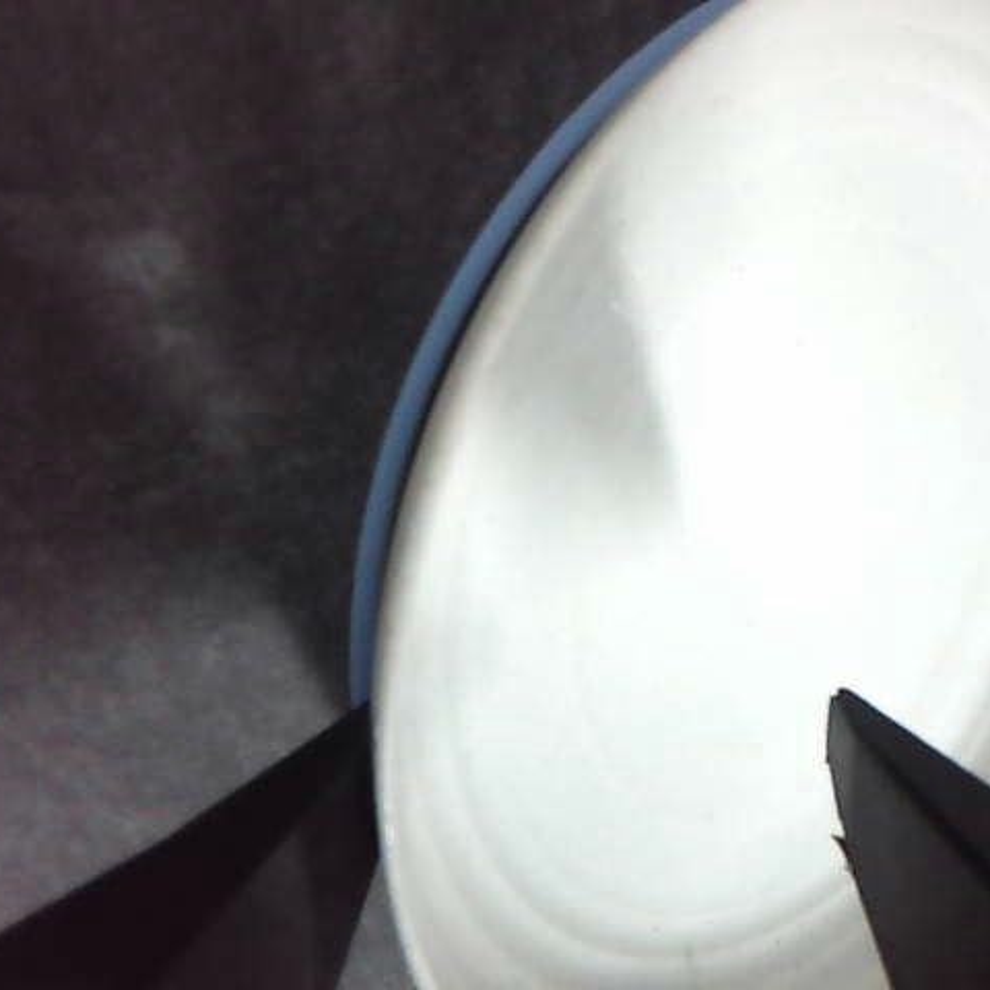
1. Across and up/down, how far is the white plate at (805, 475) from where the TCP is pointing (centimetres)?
3.3cm right / 1.6cm up
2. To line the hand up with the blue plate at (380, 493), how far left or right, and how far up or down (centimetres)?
3.6cm left / 2.2cm up
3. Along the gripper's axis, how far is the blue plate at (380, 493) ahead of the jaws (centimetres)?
2.7cm
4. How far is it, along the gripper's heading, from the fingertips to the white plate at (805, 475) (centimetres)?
5.3cm
